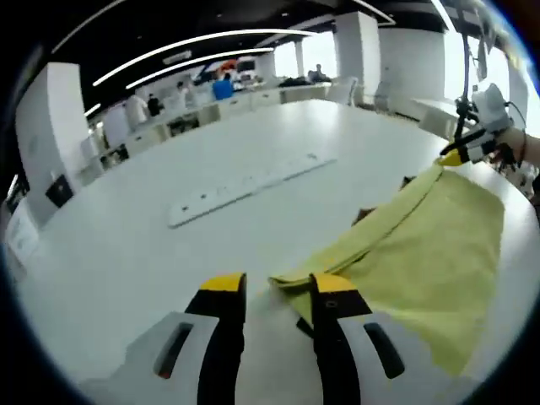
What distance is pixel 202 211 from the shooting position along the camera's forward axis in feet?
0.747

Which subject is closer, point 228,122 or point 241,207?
point 241,207

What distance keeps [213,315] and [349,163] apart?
29.0 centimetres

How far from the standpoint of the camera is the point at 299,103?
0.794 meters

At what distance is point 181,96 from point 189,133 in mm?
1422

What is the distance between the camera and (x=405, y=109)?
3297 mm

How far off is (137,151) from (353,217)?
2.115 metres

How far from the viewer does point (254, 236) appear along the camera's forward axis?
0.187 meters

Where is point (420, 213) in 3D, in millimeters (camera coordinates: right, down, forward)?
(178, 18, 168)

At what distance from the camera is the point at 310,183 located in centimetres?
25.0

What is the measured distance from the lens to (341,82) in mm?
1885

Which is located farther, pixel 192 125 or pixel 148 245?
pixel 192 125

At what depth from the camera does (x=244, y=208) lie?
22.5 centimetres

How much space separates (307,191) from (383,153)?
0.650 feet

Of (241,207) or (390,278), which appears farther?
(241,207)

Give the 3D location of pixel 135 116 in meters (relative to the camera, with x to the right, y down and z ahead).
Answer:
(-2.820, -1.649, 2.450)

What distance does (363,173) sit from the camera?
0.834 feet

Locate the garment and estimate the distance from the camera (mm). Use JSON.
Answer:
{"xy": [422, 245], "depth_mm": 137}

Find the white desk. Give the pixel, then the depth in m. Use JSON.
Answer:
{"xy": [169, 253], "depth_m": 0.177}
